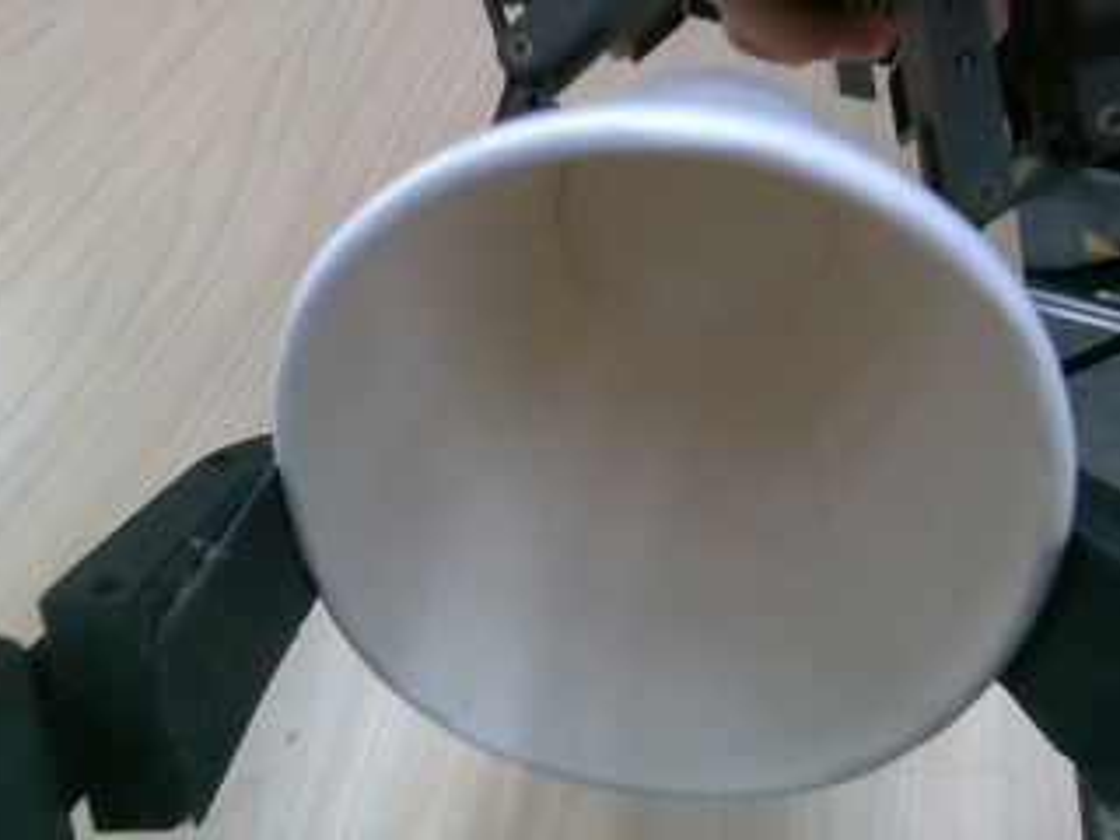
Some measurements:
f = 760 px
Operator: Give your best guess for how wide the cup at column 680, row 435 is.
Robot: 7.6 cm.
Operator: So how far away from us is the cup at column 680, row 435 in this picture?
Robot: 13.0 cm.
